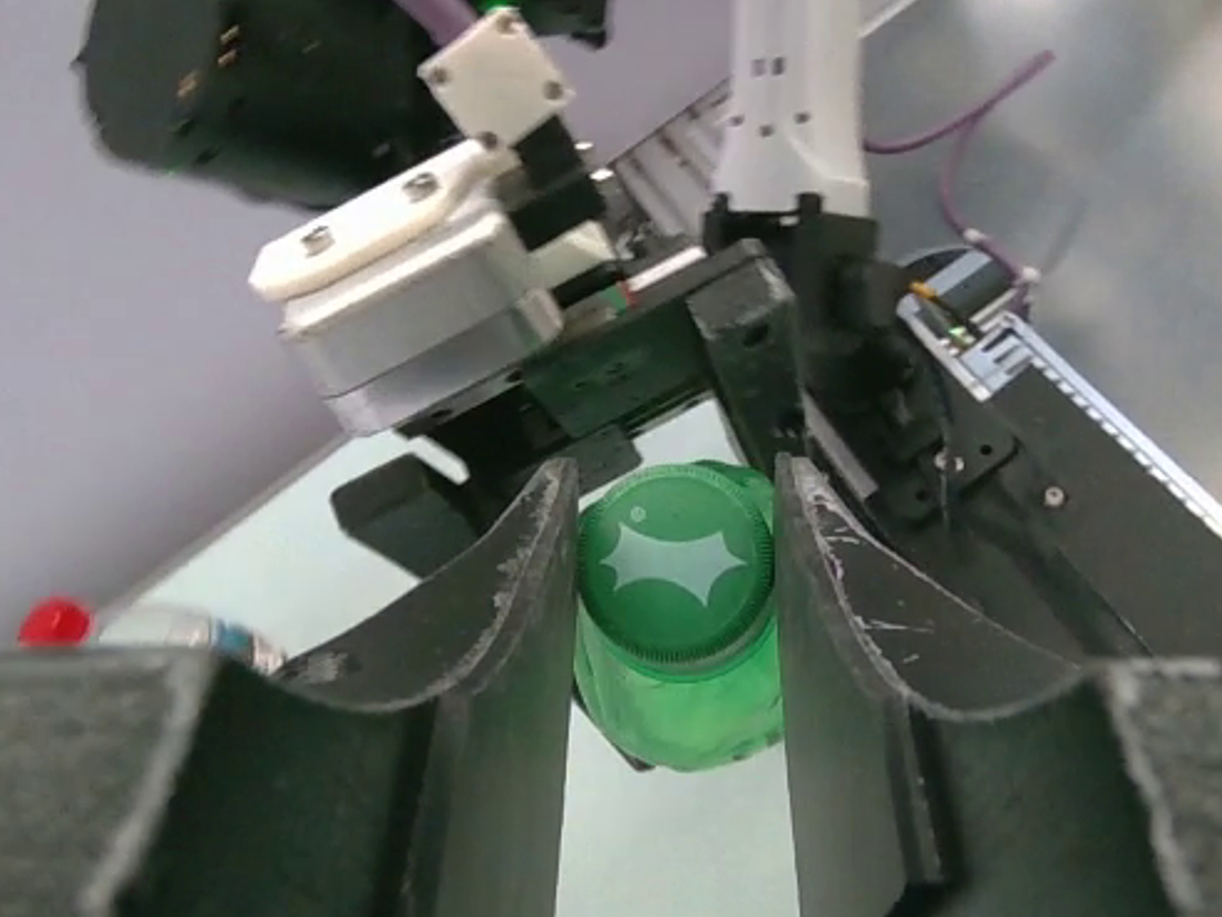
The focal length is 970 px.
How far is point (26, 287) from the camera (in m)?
0.64
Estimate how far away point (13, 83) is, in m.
0.57
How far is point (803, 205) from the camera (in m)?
0.45
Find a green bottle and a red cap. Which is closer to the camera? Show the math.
Green bottle: pixel (671, 525), depth ≈ 11.6 cm
Red cap: pixel (58, 620), depth ≈ 49.8 cm
Compare the depths: 11.6 < 49.8
Closer to the camera: green bottle
